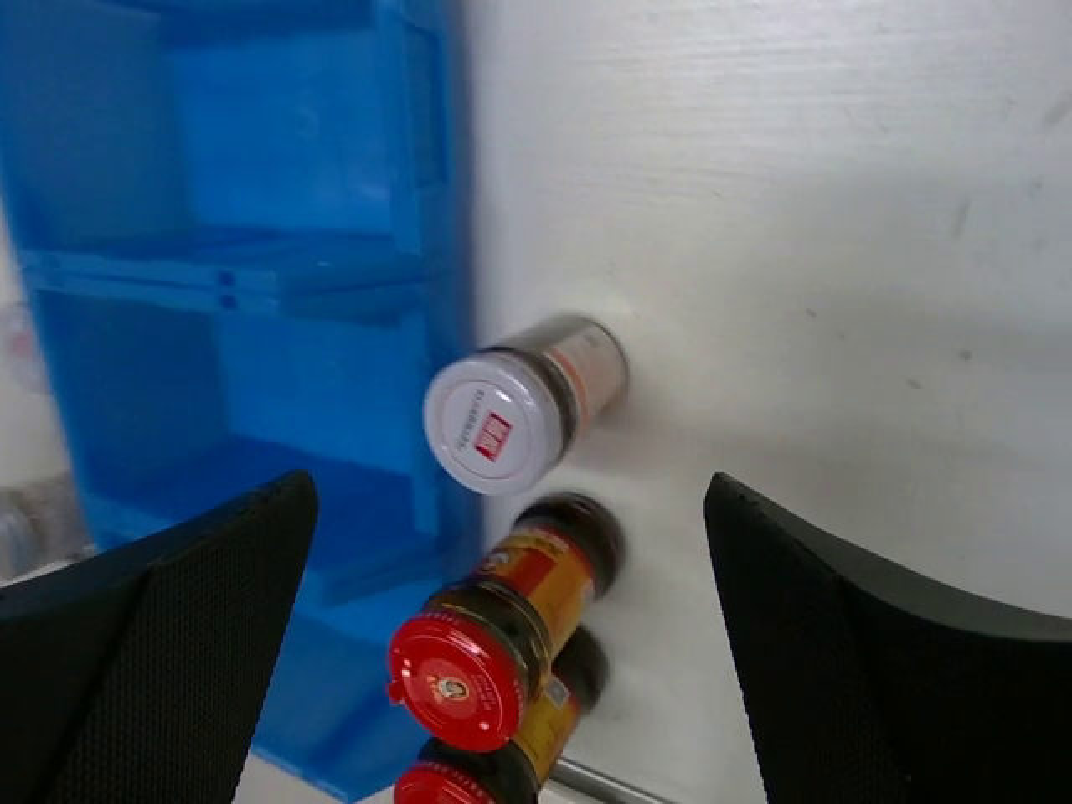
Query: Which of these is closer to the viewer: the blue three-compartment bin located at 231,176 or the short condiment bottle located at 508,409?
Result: short condiment bottle
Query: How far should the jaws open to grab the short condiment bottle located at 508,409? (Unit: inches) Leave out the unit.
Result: 2.2
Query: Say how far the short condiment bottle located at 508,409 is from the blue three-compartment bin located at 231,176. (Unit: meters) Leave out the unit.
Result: 0.281
